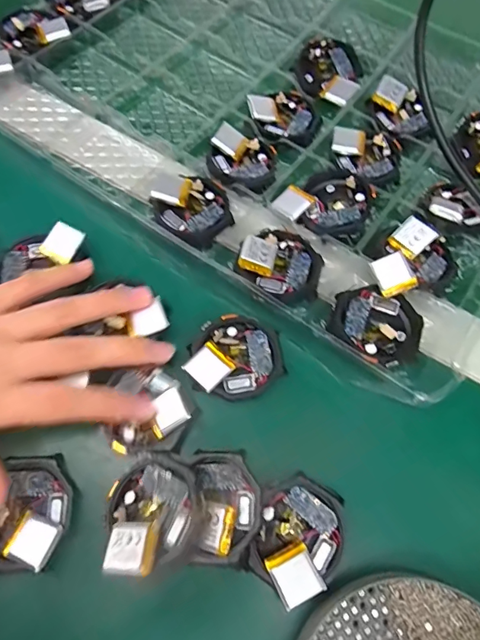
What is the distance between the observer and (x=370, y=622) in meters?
0.208

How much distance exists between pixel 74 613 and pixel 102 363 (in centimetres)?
15.2

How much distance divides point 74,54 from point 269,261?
0.819 feet

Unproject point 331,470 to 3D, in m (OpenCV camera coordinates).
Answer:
(0.054, 0.088, 0.258)

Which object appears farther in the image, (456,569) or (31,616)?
(31,616)

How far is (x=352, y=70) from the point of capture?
1.168ft

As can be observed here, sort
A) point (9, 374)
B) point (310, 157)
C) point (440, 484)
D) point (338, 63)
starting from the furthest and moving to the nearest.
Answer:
point (338, 63) > point (310, 157) > point (440, 484) > point (9, 374)

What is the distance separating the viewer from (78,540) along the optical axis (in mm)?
273

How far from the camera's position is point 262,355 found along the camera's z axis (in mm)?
257

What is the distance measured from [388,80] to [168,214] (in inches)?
8.07

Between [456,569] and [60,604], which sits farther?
[60,604]

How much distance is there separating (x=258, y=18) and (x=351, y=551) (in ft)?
1.374

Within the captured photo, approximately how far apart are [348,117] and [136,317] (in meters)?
0.223

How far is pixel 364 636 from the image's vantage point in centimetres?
20.6

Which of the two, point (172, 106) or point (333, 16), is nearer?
point (172, 106)

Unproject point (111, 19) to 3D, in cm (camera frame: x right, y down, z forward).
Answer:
(-10.8, -25.1, 36.9)

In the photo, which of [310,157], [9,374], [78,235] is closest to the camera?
[9,374]

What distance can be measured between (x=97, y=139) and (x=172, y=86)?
8.0cm

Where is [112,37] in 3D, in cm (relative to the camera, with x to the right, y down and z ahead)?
(-10.7, -23.7, 37.0)

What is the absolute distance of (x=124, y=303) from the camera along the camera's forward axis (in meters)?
0.253

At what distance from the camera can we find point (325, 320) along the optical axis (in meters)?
0.267

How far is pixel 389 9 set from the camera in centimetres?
38.5

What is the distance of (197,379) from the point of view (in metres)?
0.245
